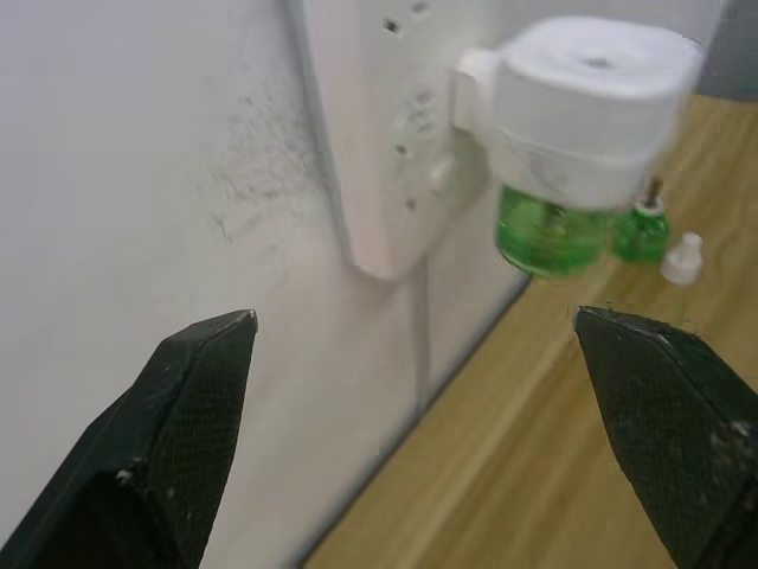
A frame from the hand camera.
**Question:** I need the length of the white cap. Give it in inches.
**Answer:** 1.9

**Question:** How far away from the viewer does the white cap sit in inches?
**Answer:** 15.5

